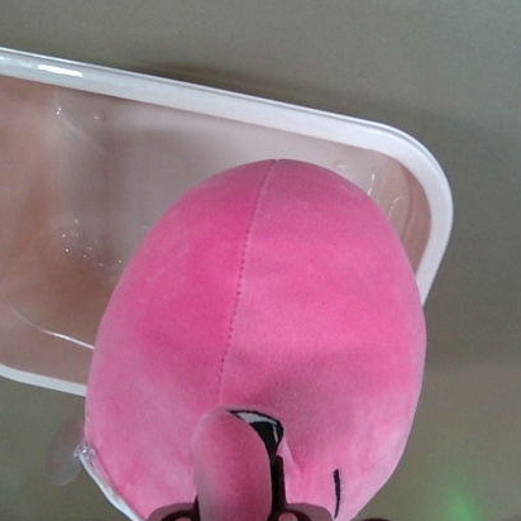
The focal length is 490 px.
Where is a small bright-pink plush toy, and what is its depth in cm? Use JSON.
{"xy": [266, 306], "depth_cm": 17.1}
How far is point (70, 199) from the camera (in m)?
0.446
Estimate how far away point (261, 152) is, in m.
0.411
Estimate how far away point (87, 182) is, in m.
0.438
